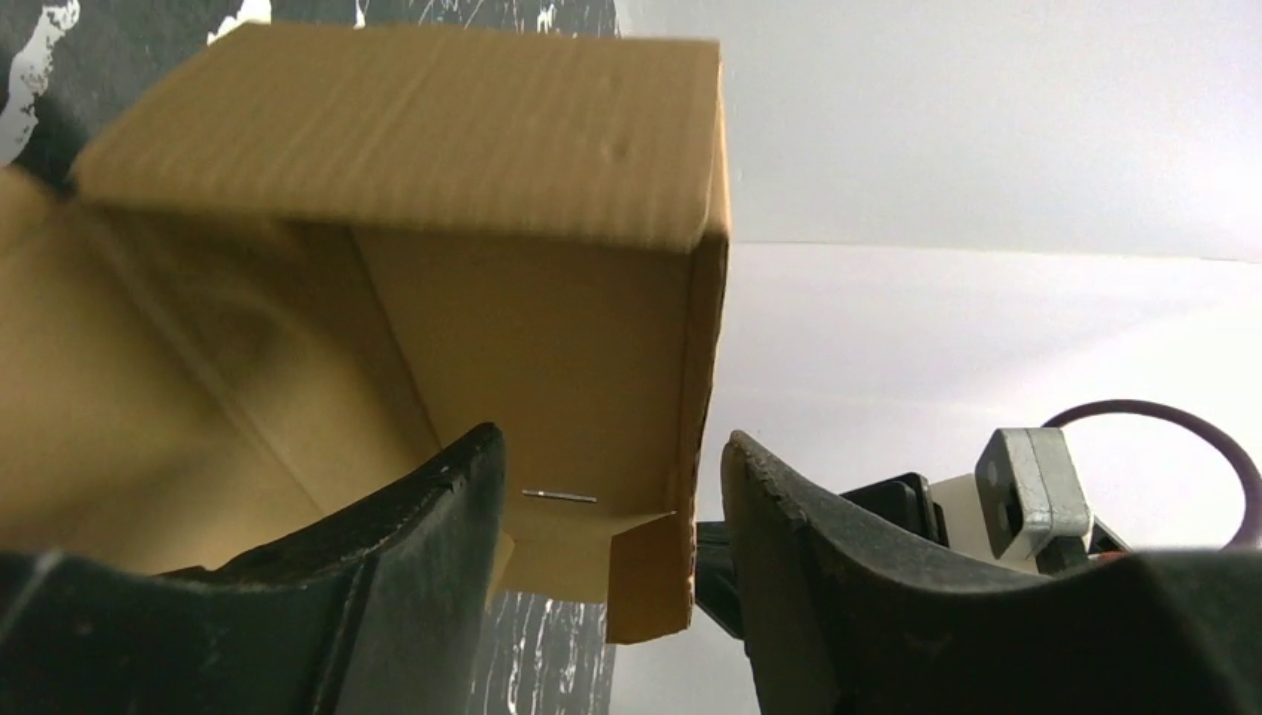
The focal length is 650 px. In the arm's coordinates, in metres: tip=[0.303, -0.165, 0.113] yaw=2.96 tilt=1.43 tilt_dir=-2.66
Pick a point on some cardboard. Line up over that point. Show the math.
Cardboard: pixel (344, 179)
Spot straight below the gripper: (261, 417)
Gap right in the image: about -0.043 m, after correcting for the viewing angle (in raw pixels, the point is right of the landing spot)
Gap up in the image: about 0.055 m
Image right, in the arm's axes = (cos(yaw), sin(yaw)) = (cos(2.96), sin(2.96)) = (-0.984, 0.181)
Image up, in the arm's axes = (-sin(yaw), cos(yaw)) = (-0.181, -0.984)
Move = gap right * image right + gap up * image up = -0.043 * (-0.984, 0.181) + 0.055 * (-0.181, -0.984) = (0.032, -0.062) m
New position = tip + move = (0.303, -0.165) + (0.032, -0.062) = (0.335, -0.227) m
Length of the move = sqrt(0.032^2 + (-0.062)^2) = 0.070 m
Already lined up (within 0.02 m)? 0.070 >= 0.02, so no
